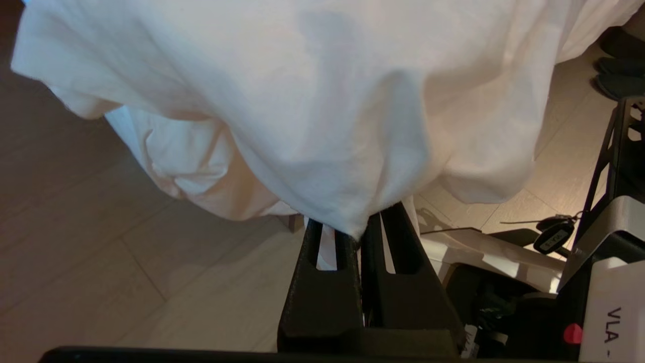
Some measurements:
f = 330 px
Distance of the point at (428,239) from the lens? 58.7 centimetres
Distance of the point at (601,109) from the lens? 122.4 centimetres
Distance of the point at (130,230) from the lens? 75.9 centimetres
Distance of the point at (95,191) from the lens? 79.8 centimetres
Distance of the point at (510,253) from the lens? 58.8 centimetres
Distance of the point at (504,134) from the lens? 11.7 centimetres
